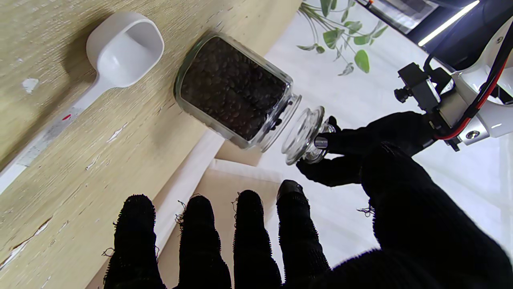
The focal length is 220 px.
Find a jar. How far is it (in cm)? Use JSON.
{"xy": [232, 89], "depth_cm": 25.2}
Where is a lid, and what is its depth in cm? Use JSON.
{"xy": [298, 147], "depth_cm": 29.4}
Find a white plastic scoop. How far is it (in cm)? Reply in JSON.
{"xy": [125, 42], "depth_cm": 14.5}
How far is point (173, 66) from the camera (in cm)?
23.7
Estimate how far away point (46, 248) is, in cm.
22.1
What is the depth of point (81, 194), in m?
0.22
